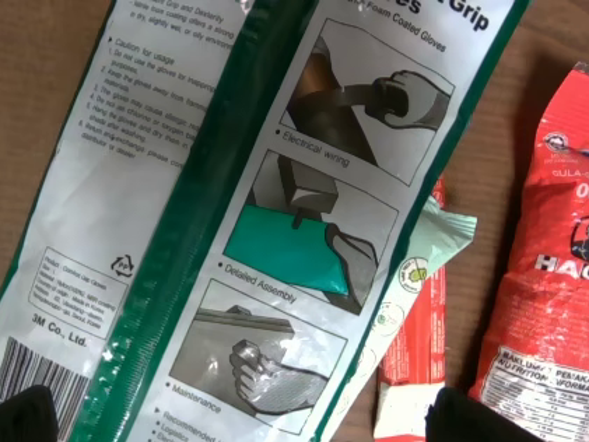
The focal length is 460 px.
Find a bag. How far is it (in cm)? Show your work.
Pixel: (196, 361)
Edges: (59, 143), (381, 294)
Apparent size = sqrt((381 - 59)^2 + (294 - 143)^2) = 356 px
Real size: about 12.5 cm
Depth = focal length * real size / apparent size = 460 * 12.5 / 356 = 16.2 cm
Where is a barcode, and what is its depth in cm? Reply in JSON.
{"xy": [28, 369], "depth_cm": 16.3}
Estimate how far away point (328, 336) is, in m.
0.150
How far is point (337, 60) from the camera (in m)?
0.145
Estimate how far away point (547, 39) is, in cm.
18.4
